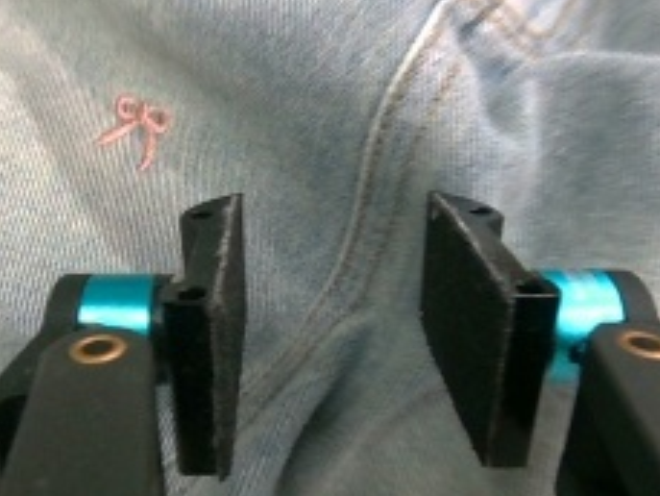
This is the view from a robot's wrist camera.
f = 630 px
> Estimate how far from the lens the surface at (580, 93) is. Reply in plain English.
The surface at (580, 93) sits about 141 mm away.
> What depth would a depth sensor at the camera report for the surface at (79, 269)? Reply in plain English.
Estimated at 119 mm.
> depth of the surface at (419, 191)
Reply in plain English.
Somewhere near 131 mm.
> If you measured from the camera, would the surface at (592, 255) or the surface at (220, 451) be closer? Reply in plain English.
The surface at (220, 451) is in front.
